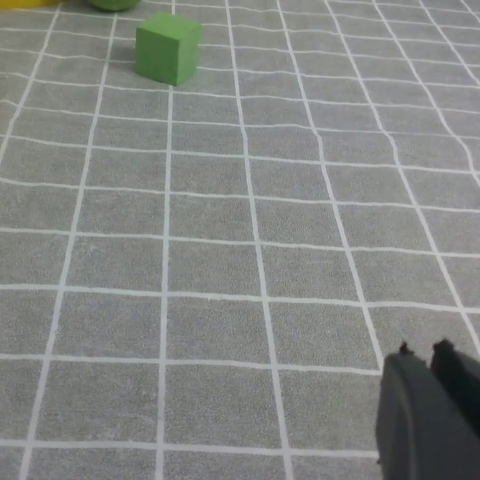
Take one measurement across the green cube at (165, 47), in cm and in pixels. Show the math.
True size ≈ 4.5 cm
Edge pixels: (135, 45), (198, 51)
Size in pixels = sqrt((198 - 135)^2 + (51 - 45)^2) = 63 px
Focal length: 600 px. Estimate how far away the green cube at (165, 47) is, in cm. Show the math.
Depth = focal length * true size / size in pixels = 600 * 4.5 / 63 = 42.9 cm
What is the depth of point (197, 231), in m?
0.321
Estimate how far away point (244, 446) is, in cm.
23.0
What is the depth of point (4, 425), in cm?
22.8
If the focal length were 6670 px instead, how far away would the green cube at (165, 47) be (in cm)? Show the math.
Depth = focal length * true size / size in pixels = 6670 * 4.5 / 63 = 476.4 cm
